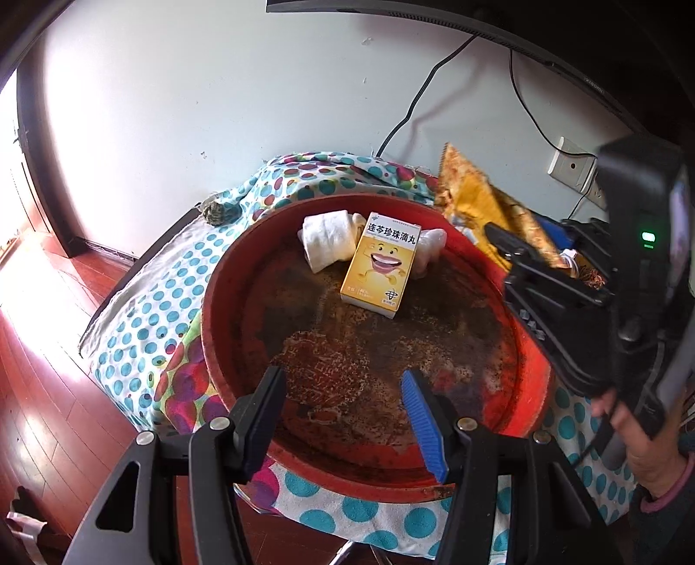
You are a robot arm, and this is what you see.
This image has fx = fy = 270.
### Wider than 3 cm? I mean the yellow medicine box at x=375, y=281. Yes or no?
yes

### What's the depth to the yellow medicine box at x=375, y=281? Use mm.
225 mm

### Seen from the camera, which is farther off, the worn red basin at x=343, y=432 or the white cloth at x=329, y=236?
the white cloth

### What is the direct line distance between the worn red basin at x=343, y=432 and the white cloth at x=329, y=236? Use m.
0.176 m

